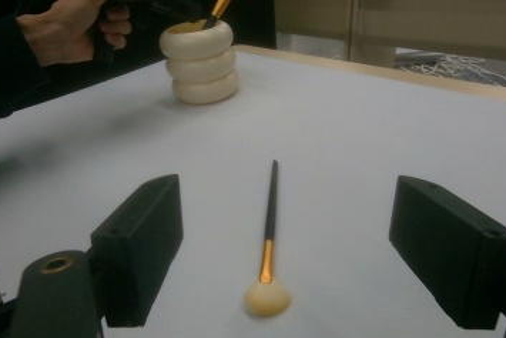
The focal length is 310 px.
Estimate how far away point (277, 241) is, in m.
0.240
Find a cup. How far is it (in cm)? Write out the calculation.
Pixel: (198, 50)
Opposite edges: (167, 67), (233, 57)
Size in pixels = √((233 − 167)² + (67 − 57)²) = 67 px
Real size ≈ 9.5 cm
Depth = focal length × real size / size in pixels = 310 × 9.5 / 67 = 44.0 cm
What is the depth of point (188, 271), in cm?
22.7
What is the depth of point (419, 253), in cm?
8.8
